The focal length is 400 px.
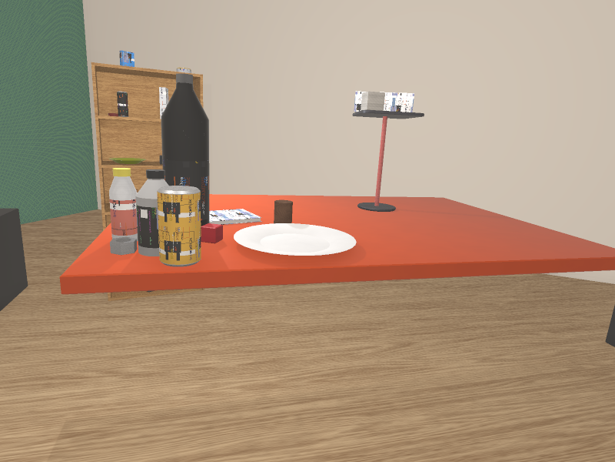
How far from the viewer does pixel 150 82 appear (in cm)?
245.2

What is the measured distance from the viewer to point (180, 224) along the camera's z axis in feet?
2.027

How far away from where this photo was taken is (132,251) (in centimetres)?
69.0

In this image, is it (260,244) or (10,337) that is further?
(10,337)

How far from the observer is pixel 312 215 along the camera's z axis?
43.00 inches

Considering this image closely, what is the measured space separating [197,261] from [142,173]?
213.9cm

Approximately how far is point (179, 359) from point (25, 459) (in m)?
0.663

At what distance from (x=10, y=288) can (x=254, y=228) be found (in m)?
2.187

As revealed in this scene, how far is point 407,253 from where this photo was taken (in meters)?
0.780

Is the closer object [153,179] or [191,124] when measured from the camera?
[153,179]

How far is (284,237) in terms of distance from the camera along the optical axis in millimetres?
832

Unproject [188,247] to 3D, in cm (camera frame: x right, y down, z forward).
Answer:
(-18.9, 2.6, 63.3)

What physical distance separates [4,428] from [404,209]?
154.8cm

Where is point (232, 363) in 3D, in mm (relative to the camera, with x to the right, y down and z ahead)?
(-344, 608, 1829)

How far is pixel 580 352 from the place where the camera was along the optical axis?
210.4cm

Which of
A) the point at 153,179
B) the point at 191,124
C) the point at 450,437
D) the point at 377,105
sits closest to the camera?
the point at 153,179

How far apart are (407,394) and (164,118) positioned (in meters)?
1.469

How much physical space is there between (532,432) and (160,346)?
1635mm

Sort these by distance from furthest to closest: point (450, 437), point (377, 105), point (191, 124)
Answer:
point (450, 437)
point (377, 105)
point (191, 124)

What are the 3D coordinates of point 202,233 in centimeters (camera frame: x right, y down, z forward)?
(-20.4, 0.5, 77.6)

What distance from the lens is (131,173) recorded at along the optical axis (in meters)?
2.531

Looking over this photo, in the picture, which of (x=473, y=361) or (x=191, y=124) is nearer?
(x=191, y=124)

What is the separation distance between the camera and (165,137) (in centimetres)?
73.7
